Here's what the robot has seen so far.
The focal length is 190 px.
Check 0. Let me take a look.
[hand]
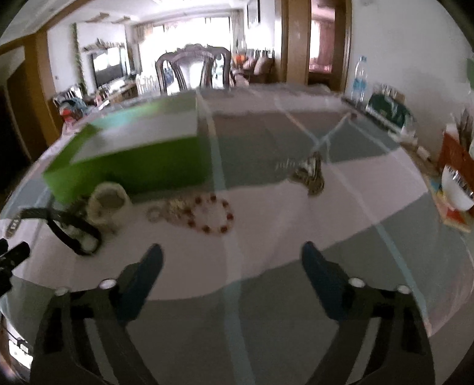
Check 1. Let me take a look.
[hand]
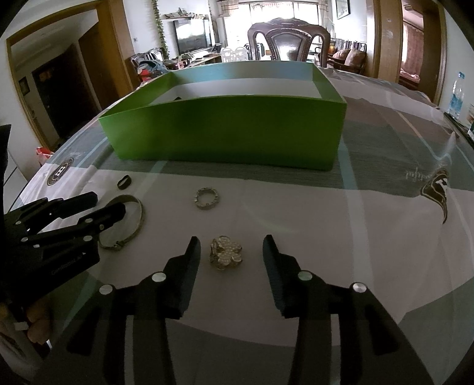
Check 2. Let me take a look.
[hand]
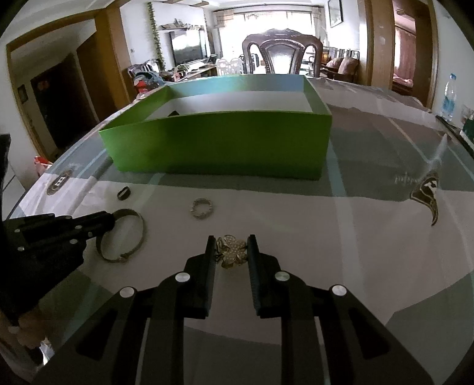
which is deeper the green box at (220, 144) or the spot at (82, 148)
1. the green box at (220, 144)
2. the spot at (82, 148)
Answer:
2.
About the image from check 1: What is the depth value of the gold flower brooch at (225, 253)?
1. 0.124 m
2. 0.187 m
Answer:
1.
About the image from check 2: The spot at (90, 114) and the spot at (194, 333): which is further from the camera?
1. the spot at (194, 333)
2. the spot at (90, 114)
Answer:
2.
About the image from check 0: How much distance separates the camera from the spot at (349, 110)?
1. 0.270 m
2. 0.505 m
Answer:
2.
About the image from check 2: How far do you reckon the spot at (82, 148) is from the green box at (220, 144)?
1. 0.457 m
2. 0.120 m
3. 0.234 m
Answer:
1.
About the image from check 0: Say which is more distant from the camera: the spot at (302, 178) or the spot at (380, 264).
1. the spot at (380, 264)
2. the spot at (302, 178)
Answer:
2.
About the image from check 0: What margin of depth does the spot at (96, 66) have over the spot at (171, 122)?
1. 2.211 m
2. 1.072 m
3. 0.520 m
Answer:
1.
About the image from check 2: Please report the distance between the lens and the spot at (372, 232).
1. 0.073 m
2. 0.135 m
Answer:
2.
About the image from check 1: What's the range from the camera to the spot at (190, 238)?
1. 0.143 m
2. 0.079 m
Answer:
1.
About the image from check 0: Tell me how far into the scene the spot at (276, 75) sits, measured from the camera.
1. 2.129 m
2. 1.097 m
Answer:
1.
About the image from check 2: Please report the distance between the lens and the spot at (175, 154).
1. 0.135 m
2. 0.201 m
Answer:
2.
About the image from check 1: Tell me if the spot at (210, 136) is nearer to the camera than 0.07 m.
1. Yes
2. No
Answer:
2.
